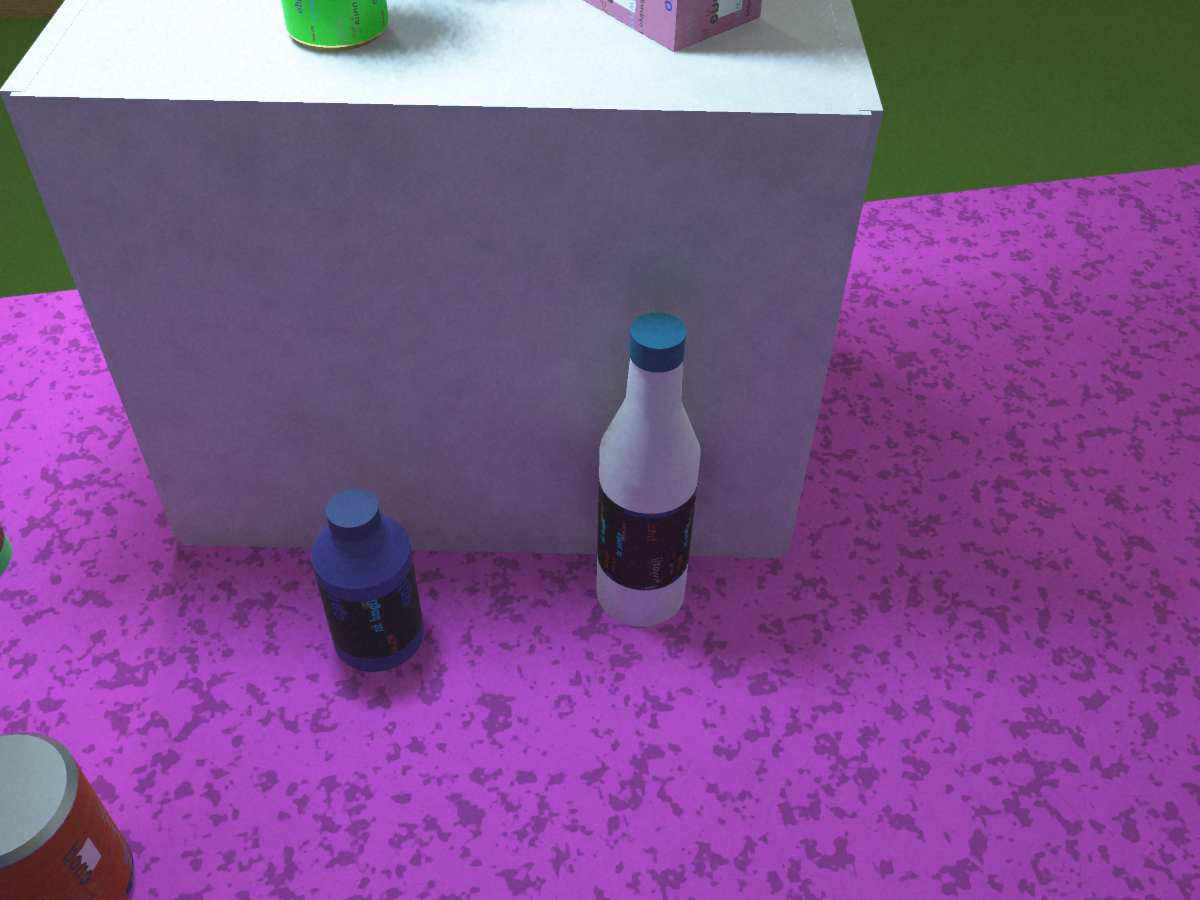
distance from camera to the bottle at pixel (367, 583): 67.8 centimeters
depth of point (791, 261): 62.5 centimeters
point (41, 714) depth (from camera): 71.6 centimeters
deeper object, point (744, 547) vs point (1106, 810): Point (744, 547)
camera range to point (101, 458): 86.5 centimeters
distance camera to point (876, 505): 84.5 centimeters
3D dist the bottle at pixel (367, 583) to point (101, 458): 30.9 centimeters
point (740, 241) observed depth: 61.6 centimeters
